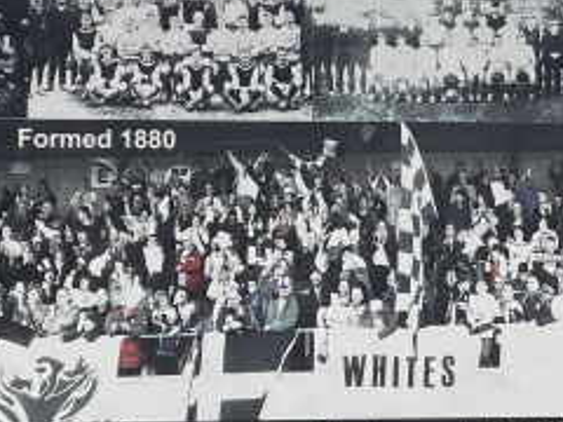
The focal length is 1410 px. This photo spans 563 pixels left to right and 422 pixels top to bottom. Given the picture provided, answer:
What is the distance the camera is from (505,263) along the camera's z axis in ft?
24.2

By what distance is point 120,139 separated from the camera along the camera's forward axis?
24.7ft

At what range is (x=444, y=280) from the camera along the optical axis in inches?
292

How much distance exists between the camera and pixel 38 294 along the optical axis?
7.48 metres

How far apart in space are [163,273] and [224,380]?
2.12 feet

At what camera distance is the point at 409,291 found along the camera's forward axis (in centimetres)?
741

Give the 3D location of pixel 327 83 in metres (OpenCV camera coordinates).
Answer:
(0.24, -0.68, 7.50)

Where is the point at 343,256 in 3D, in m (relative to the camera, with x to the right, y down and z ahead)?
(0.33, 0.24, 7.44)

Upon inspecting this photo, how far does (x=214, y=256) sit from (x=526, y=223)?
65.2 inches

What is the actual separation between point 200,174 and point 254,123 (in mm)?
394

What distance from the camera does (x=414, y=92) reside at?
7.48 meters

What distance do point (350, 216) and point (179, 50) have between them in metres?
1.26

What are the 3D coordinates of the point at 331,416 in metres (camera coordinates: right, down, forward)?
(0.26, 1.08, 7.39)

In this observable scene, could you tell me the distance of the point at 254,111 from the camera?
7.52 metres

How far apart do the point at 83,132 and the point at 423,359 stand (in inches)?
84.5

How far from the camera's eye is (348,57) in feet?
24.7

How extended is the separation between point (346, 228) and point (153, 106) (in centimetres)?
120

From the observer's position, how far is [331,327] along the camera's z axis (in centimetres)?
741
